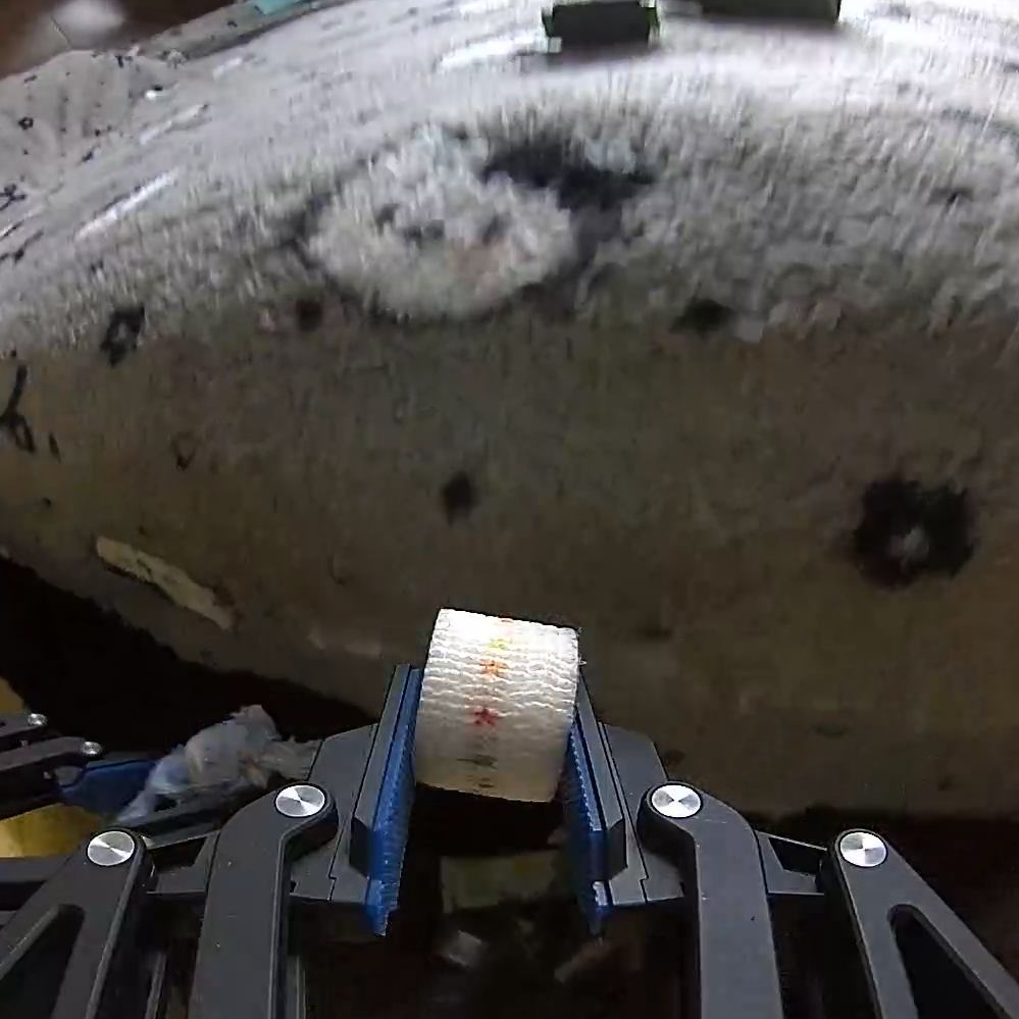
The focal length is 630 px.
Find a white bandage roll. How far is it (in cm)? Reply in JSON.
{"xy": [501, 681], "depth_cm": 10.3}
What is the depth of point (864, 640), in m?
0.122
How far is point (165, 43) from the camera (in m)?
0.866
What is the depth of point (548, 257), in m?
0.130
